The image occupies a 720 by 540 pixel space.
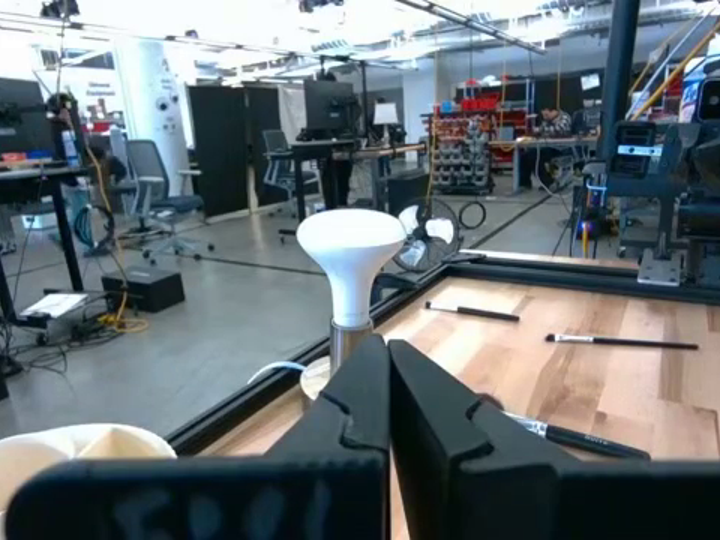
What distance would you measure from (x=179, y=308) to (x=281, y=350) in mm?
850

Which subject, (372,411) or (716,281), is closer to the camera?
(372,411)

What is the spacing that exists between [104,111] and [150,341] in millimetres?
2751

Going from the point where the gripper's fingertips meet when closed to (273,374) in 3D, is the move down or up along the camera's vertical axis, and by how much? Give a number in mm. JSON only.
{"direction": "down", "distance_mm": 74}

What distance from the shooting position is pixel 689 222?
1.618 feet

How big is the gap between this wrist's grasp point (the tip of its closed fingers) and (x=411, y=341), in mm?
362

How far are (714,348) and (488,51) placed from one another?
4.455 meters

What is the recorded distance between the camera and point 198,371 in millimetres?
2029

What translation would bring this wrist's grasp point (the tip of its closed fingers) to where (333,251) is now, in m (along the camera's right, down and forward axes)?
(-0.027, -0.034, 0.248)

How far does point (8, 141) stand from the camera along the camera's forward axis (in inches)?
99.35

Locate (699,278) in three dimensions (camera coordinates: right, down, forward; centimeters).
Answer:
(34.9, 0.9, 50.4)

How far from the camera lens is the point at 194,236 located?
3931 millimetres

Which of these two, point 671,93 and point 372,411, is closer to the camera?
point 372,411

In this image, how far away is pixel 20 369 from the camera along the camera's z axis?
2.159m

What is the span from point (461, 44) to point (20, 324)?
3.962 metres

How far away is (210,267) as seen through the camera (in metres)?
3.187

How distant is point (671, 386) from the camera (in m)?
0.365

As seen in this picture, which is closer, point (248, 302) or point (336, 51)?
point (248, 302)

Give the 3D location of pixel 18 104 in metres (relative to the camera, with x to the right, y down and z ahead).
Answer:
(-1.864, -0.905, 2.582)

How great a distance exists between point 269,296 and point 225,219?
1.907 m

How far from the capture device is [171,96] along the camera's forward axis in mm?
4386

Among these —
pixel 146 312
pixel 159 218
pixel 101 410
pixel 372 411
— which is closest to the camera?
pixel 372 411

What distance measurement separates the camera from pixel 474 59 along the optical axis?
14.261 feet

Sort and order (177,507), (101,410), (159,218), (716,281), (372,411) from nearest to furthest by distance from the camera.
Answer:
(177,507) → (372,411) → (716,281) → (101,410) → (159,218)

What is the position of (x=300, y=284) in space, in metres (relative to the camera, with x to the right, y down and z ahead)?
(-0.344, 0.082, 2.793)

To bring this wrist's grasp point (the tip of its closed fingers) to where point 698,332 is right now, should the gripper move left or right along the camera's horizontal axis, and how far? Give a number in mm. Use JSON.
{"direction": "right", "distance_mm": 289}

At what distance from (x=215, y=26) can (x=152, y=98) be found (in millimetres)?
866
